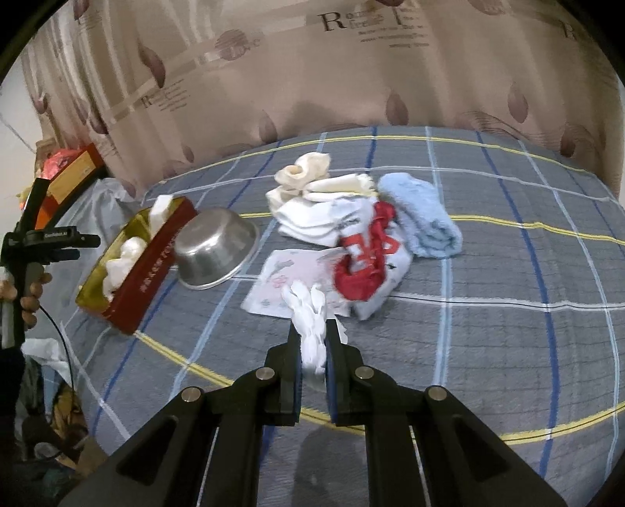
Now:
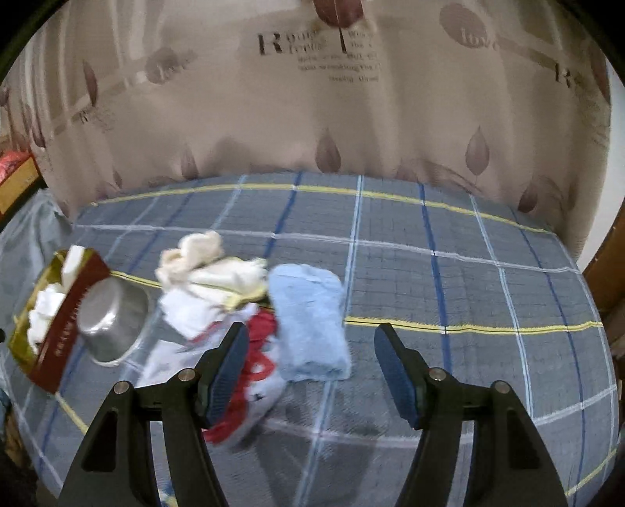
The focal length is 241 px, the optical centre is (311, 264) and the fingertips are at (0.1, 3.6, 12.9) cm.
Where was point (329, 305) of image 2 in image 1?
[434, 199]
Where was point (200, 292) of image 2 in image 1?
[319, 197]
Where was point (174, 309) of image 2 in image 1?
[292, 216]
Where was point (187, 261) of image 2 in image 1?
[305, 174]
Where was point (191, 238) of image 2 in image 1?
[307, 155]
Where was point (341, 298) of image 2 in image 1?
[439, 199]
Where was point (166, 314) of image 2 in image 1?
[282, 223]
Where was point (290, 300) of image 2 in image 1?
[404, 192]
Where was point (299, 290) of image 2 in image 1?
[408, 187]
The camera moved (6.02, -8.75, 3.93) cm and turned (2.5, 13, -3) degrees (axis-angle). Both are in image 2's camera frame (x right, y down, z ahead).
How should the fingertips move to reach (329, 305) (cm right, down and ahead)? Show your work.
In image 1: (434, 199)
Lens distortion: too large to triangulate
Estimated depth ~ 20.6 cm
Right of the camera = (x - centre x) * depth / focal length = (329 - 311) * 20.6 / 241 = 1.5 cm
Down from the camera = (y - centre y) * depth / focal length = (305 - 264) * 20.6 / 241 = 3.5 cm
Offset = (right, down, depth) - fingertips = (1.5, 3.5, 20.6) - (0.1, 3.6, 12.9) = (1.4, -0.1, 7.7) cm
Between the fingers? no
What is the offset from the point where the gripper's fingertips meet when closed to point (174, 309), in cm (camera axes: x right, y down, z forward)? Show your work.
In image 1: (292, 216)
Lens distortion: too large to triangulate
Estimated depth ~ 20.8 cm
Right of the camera ~ -13.5 cm
Down from the camera ~ 4.4 cm
Offset = (right, down, depth) - fingertips = (-13.5, 4.4, 20.8) - (0.1, 3.6, 12.9) = (-13.6, 0.8, 7.9) cm
Between the fingers? no
